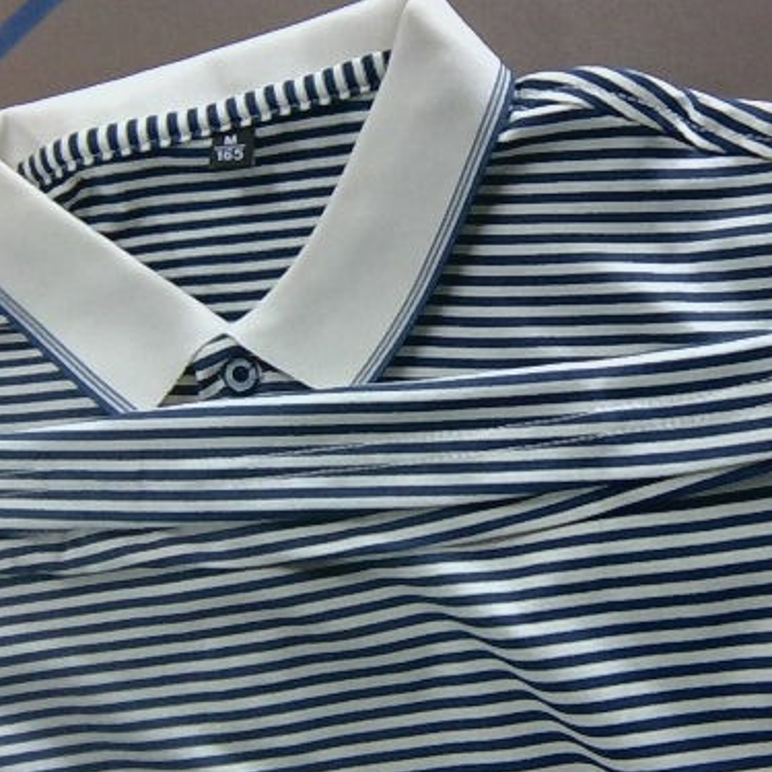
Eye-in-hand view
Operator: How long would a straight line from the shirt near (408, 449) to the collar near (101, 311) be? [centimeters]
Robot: 11.2 cm
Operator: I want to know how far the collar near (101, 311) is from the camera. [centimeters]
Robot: 30.3 cm
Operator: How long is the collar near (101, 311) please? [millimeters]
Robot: 168 mm
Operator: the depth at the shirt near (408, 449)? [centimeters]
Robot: 27.6 cm
